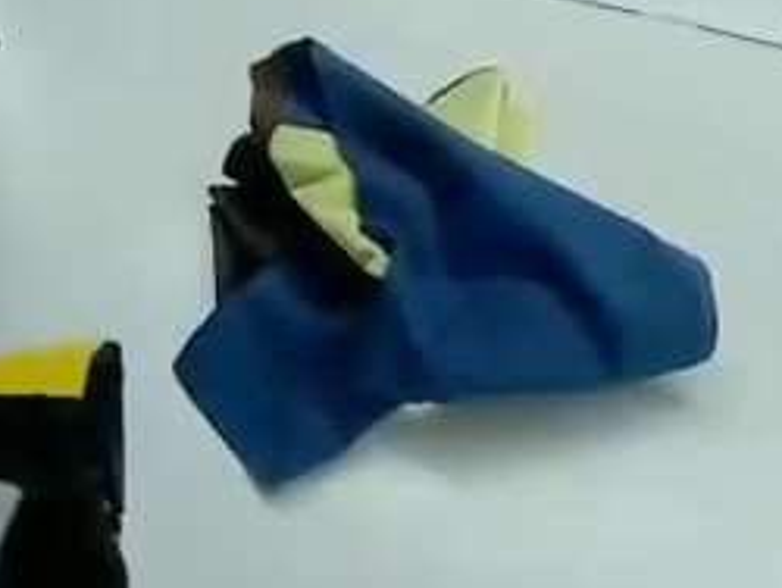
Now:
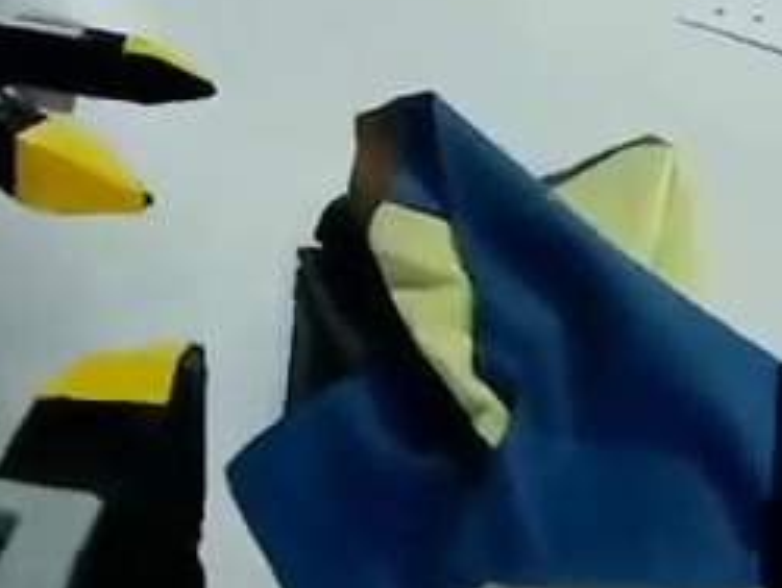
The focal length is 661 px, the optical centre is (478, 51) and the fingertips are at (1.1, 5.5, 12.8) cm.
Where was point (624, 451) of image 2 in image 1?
[488, 282]
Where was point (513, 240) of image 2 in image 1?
[384, 137]
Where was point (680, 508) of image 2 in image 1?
[541, 322]
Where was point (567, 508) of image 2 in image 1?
[451, 329]
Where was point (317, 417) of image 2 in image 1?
[243, 305]
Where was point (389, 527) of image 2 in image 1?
[314, 376]
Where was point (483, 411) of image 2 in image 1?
[370, 258]
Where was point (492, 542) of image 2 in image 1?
[399, 367]
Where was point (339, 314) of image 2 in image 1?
[251, 225]
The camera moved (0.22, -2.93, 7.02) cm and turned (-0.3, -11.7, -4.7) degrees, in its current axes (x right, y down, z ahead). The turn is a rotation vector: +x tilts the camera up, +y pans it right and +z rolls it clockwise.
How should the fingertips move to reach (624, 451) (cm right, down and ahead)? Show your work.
Match in image 1: (488, 282)
Lens distortion: too large to triangulate
Depth ≈ 16.4 cm
Right of the camera ≈ 4.2 cm
Down from the camera ≈ 11.7 cm
Offset = (right, down, depth) − fingertips = (4.2, 11.7, 16.4) − (1.1, 5.5, 12.8) = (3.1, 6.2, 3.6) cm
Between the fingers? no
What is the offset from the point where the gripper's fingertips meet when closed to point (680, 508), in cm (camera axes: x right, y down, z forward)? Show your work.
Match in image 1: (541, 322)
Lens distortion: too large to triangulate
Depth ≈ 15.0 cm
Right of the camera ≈ 5.8 cm
Down from the camera ≈ 13.1 cm
Offset = (right, down, depth) − fingertips = (5.8, 13.1, 15.0) − (1.1, 5.5, 12.8) = (4.7, 7.6, 2.2) cm
Between the fingers? no
